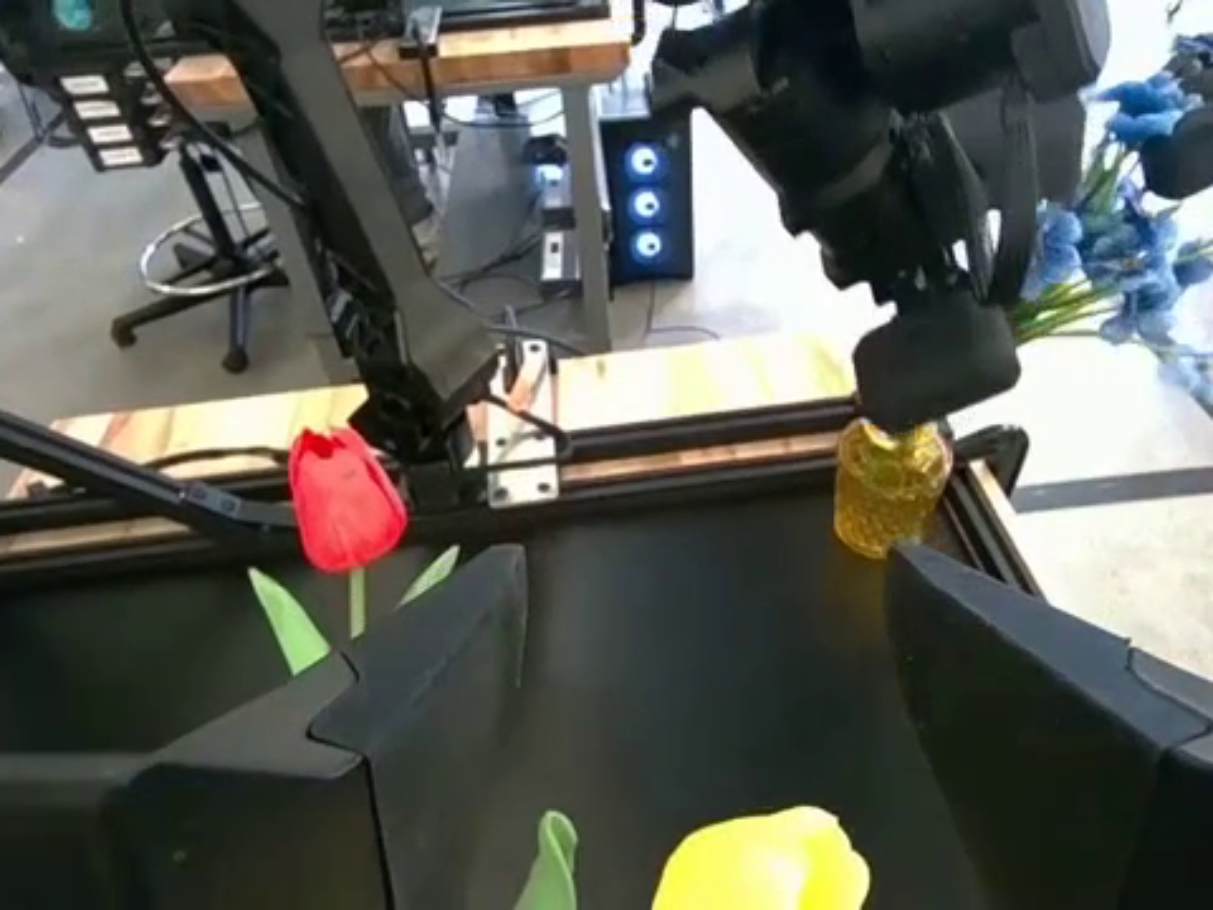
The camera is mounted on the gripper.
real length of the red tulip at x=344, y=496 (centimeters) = 4.3
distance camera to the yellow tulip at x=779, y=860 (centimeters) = 15.2
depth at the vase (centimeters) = 51.2
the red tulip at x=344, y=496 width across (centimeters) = 3.0
